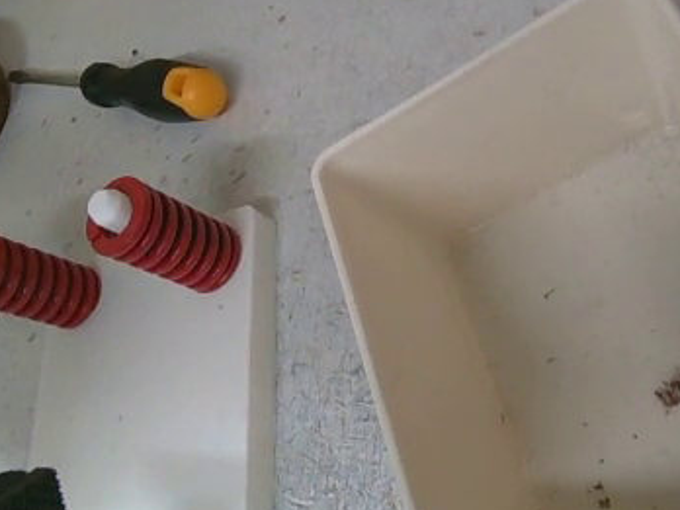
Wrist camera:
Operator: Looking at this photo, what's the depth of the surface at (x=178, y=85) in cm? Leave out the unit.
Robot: 34.8
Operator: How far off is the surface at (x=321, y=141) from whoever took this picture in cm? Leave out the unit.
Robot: 32.5
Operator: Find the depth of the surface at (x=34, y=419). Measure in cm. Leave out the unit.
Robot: 36.5
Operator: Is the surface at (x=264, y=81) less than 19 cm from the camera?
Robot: no
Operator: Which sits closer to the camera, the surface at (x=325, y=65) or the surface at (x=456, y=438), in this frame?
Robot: surface at (x=456, y=438)
